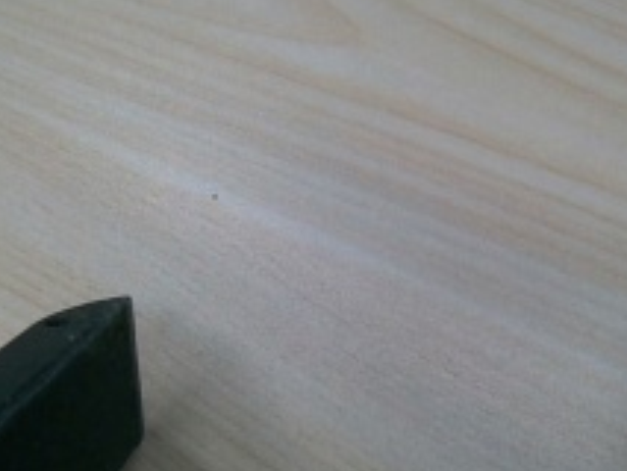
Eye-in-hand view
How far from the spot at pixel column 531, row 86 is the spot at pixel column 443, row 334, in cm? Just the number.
5.9
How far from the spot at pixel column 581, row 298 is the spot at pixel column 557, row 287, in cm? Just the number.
0.4
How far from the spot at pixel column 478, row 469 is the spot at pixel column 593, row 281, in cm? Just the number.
3.9
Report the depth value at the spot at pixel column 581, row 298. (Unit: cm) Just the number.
10.5
